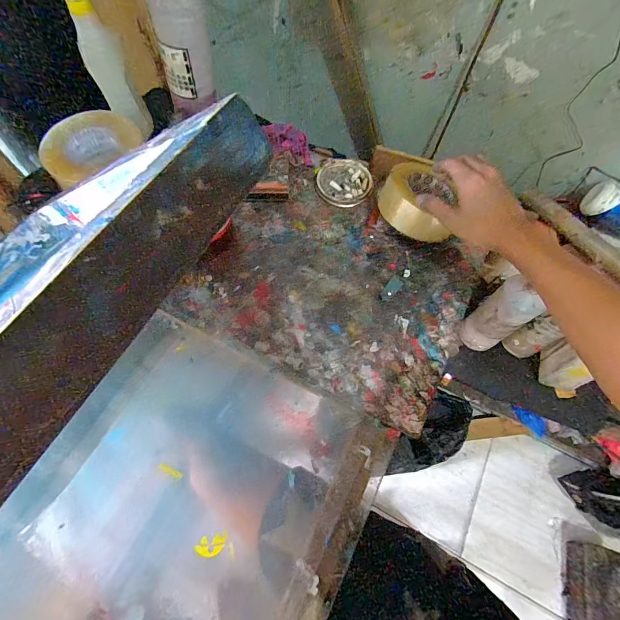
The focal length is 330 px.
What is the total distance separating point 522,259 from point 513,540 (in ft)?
3.04

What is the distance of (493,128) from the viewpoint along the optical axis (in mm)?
744

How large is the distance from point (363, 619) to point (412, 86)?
3.099ft

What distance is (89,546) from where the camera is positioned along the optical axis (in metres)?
0.36

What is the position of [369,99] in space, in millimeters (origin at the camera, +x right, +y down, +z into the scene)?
(141, -498, 789)

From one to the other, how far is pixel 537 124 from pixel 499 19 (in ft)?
0.70

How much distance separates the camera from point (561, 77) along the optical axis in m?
0.61

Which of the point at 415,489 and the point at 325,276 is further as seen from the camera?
the point at 415,489

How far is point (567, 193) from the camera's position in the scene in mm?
751

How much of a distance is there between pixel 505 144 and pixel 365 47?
0.37 meters

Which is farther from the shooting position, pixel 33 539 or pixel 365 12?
pixel 365 12

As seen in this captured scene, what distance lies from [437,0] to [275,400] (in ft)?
2.50

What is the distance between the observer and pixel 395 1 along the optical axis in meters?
0.64

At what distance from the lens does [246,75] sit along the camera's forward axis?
896mm

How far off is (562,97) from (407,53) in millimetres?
313

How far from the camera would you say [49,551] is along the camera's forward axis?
13.66 inches

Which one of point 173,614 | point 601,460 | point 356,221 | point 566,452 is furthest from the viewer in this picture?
point 566,452

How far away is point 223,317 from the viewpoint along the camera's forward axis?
19.23 inches

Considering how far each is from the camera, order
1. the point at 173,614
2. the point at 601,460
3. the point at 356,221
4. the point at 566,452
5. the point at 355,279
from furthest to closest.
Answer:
the point at 566,452 → the point at 601,460 → the point at 356,221 → the point at 355,279 → the point at 173,614

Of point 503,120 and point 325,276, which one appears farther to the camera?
point 503,120

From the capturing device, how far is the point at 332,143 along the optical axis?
3.166ft

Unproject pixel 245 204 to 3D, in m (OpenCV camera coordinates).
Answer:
(-0.114, -0.186, 0.586)

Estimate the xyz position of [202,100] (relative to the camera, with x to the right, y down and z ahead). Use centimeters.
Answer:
(-19.1, -37.3, 59.4)
